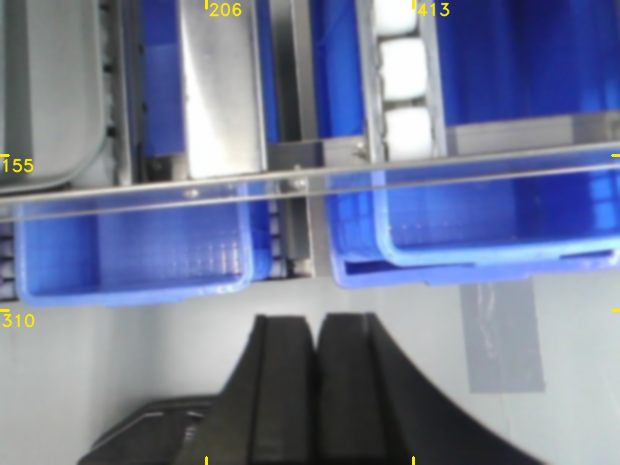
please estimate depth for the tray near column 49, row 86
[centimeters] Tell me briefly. Approximately 25.2 cm.
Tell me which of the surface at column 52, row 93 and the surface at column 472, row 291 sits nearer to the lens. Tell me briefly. The surface at column 52, row 93.
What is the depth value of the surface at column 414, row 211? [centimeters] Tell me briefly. I'd estimate 77.0 cm.
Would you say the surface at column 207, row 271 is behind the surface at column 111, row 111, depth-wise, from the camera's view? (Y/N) Y
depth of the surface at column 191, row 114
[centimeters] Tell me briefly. It's about 23.7 cm away.
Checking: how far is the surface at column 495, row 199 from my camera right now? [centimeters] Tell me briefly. That's 77.4 cm.
